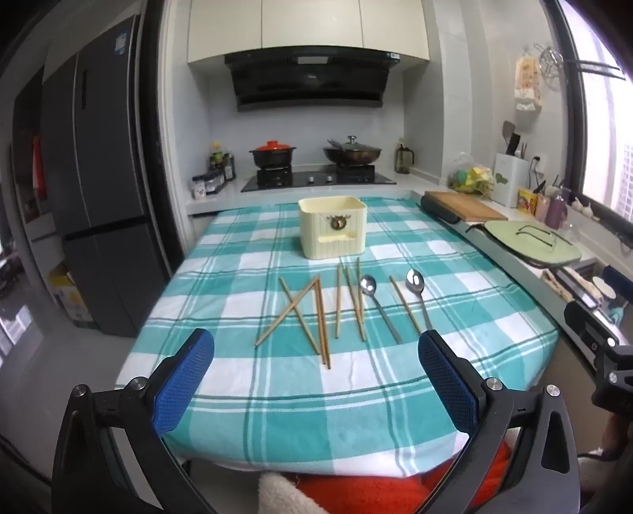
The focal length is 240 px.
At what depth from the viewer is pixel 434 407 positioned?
25.1 centimetres

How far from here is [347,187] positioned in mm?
1047

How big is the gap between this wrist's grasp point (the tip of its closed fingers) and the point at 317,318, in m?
0.305

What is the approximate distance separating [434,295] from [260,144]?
53.44 inches

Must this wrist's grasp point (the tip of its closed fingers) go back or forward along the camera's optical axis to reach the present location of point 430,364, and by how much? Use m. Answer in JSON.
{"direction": "back", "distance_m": 0.033}

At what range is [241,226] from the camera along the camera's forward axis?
0.839m

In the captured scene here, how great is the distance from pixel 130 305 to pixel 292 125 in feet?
4.798

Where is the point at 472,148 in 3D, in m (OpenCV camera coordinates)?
(0.841, -0.605, 1.001)

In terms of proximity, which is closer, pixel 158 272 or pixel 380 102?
pixel 158 272

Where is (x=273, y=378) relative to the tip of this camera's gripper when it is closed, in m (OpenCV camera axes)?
(-0.057, 0.130, 0.183)

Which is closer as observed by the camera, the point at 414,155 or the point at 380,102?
the point at 380,102

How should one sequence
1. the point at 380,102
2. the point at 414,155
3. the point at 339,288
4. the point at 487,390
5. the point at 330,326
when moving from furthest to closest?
the point at 414,155, the point at 380,102, the point at 339,288, the point at 330,326, the point at 487,390

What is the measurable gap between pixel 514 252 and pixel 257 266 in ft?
2.167

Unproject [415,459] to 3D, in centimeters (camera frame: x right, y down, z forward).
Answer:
(11.6, 22.7, 19.4)

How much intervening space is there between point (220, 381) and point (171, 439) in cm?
11.8

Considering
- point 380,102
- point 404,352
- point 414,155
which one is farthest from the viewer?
point 414,155

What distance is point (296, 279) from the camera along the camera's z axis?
0.538 metres

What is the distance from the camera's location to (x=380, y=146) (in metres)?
1.453

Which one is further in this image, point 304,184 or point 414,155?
point 414,155

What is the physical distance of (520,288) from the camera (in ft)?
1.443

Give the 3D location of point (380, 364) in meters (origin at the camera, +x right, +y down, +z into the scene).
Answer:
(0.097, 0.151, 0.329)

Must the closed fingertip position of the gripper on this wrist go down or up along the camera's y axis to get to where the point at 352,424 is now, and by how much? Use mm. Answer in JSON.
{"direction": "down", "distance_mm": 163}

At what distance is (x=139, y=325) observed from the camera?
118.2 cm

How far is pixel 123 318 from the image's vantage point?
1157mm

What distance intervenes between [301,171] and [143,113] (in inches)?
38.43

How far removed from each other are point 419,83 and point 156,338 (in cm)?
163.6

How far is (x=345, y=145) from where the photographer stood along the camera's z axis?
45.61 inches
